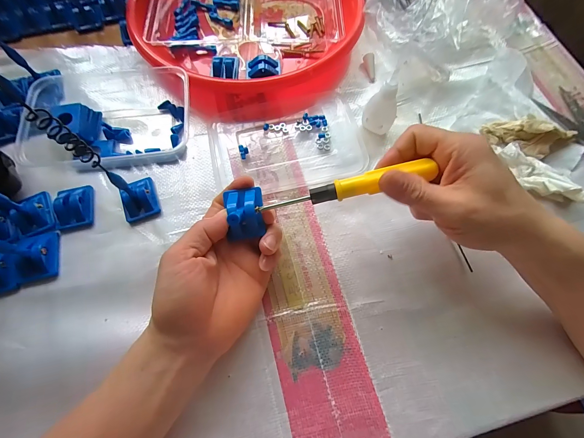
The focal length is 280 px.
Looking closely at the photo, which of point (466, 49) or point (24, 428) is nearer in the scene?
point (24, 428)

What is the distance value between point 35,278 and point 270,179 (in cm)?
24.3

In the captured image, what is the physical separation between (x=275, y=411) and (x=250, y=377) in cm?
3.2

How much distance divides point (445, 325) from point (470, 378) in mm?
44

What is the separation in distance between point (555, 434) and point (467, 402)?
4.376 feet

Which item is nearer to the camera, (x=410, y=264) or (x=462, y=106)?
(x=410, y=264)

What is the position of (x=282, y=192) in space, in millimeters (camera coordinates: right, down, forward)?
(-10, -28, 299)

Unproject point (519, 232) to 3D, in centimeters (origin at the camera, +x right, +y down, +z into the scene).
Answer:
(15.8, 1.0, 19.2)

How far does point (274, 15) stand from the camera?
0.401 meters

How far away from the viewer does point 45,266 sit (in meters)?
0.261

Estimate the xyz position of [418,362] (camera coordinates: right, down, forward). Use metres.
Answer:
(0.109, 0.124, 0.238)

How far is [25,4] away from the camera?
389mm

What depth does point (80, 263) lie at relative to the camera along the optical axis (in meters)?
0.270

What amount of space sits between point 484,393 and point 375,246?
14.7 centimetres

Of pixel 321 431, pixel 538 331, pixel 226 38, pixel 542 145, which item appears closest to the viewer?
pixel 321 431

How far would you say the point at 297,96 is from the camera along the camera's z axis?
343 mm

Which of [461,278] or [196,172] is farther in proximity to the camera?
[196,172]

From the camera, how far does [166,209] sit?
0.964 feet

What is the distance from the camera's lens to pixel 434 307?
255mm

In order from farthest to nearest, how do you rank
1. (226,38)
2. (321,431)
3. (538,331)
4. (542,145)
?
(226,38) > (542,145) > (538,331) > (321,431)

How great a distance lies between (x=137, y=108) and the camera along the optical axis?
1.162 ft

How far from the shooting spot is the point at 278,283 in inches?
10.31

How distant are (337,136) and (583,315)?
0.259 meters
